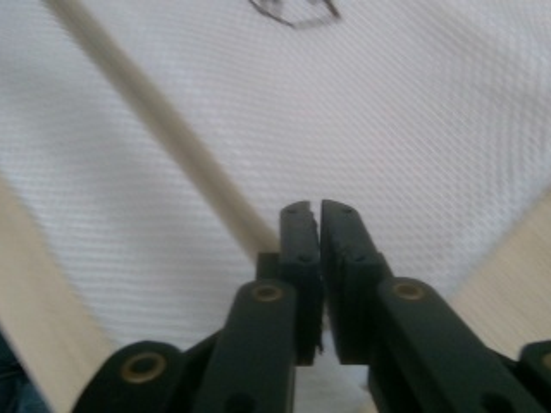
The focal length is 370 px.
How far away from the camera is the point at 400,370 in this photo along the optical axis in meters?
0.06

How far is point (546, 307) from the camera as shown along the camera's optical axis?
0.459ft

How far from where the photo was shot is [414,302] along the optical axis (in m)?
0.06

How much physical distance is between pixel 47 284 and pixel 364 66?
0.17 m

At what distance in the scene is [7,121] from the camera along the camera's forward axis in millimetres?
181

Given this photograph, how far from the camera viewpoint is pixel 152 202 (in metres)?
0.16

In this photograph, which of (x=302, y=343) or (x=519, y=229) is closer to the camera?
(x=302, y=343)

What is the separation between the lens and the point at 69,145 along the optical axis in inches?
6.82

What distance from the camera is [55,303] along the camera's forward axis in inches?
6.34

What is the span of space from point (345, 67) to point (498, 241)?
0.320 ft

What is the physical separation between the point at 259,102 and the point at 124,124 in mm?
62

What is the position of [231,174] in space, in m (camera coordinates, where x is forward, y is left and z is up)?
(0.162, 0.019, 0.014)

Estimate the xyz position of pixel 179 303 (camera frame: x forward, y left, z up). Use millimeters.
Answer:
(151, 38, -39)

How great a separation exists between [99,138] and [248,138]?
0.226 ft

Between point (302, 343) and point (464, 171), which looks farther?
point (464, 171)

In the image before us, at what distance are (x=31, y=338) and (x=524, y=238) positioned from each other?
208mm

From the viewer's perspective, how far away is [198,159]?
0.17 meters

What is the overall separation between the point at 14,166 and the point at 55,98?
0.04m

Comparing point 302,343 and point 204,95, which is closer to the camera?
point 302,343

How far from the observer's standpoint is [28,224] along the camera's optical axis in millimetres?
170

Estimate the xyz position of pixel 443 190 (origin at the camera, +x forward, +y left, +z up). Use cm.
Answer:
(14.9, -6.8, 0.7)
